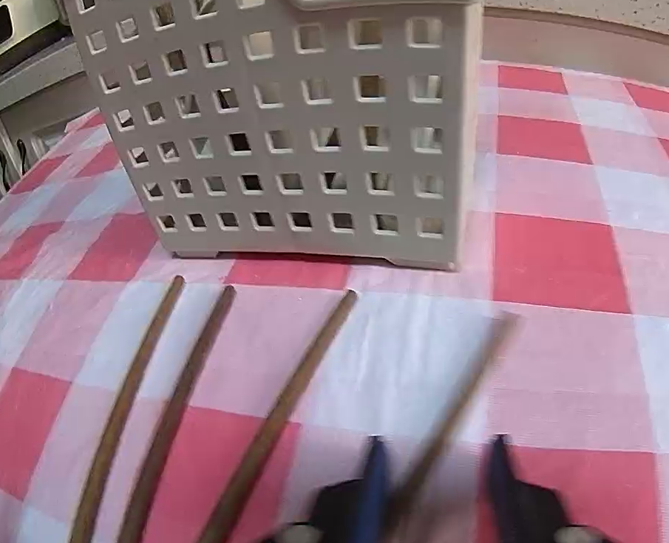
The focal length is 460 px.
**What distance is the spot at pixel <238, 380> from the camera at? Answer in millimeters. Format: JSON**
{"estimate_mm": 157}

**Roughly how far is the spot at pixel <466, 296> from the spot at pixel <571, 112> in the actual scene? Answer in millimeters. Format: JSON**
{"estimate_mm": 202}

**depth check: the spot at pixel <571, 112> vs the spot at pixel <77, 108>, which is farther
Format: JSON**
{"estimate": "spot at pixel <77, 108>"}

**Not the pixel distance, the real one: how far is the spot at pixel <77, 108> from the spot at pixel <238, 380>? Answer in millimeters. Format: JSON**
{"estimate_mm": 553}

**Range to the spot at pixel <466, 296>? Answer in millimeters. Format: JSON**
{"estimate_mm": 166}

**How much farther into the scene does the spot at pixel <535, 195> lie than the spot at pixel <511, 388>? Answer in millimeters. Format: JSON**
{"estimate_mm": 73}

**Range to the spot at pixel <317, 268>? Answer in millimeters. Format: JSON**
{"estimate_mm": 191}

